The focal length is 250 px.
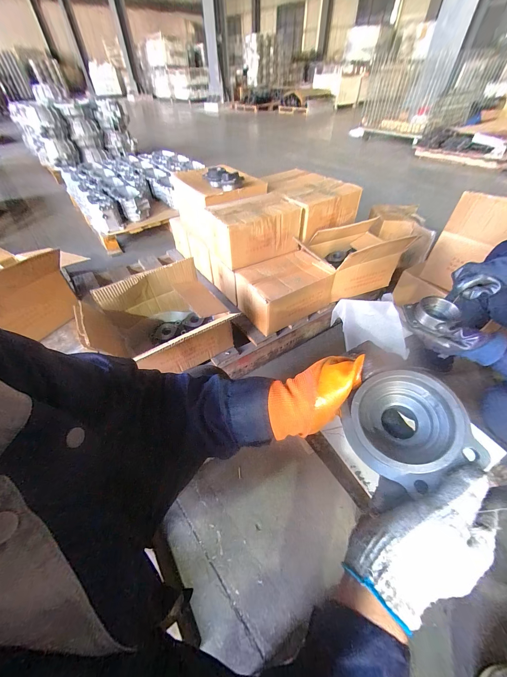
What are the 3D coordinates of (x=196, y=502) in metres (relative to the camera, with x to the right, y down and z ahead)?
(-0.164, 0.470, 0.721)

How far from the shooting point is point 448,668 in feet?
1.684

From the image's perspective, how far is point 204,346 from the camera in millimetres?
803

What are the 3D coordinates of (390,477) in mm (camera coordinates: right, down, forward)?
(124, 125, 226)

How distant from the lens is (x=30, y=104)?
1.653m

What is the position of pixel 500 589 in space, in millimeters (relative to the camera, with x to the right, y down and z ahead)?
(575, 584, 585)

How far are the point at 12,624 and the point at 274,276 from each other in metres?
0.916

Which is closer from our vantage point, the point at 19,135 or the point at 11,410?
the point at 11,410

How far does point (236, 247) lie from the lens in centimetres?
91.5

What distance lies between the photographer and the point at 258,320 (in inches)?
35.82

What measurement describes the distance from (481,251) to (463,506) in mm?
1006

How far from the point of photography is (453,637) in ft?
1.772

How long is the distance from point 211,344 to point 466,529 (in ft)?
2.320

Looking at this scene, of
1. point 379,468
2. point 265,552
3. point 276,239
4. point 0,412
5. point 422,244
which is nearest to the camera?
point 0,412

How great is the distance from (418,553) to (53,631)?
231mm

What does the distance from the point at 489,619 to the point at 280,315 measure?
0.888m

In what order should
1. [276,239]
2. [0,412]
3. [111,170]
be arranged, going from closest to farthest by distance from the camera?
[0,412] < [276,239] < [111,170]

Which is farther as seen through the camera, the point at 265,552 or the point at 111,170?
the point at 111,170

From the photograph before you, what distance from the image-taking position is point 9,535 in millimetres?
132

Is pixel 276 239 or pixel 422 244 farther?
pixel 422 244

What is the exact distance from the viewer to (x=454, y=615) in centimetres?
55.5

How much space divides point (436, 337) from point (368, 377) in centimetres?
41.0

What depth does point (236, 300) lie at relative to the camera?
1020 mm
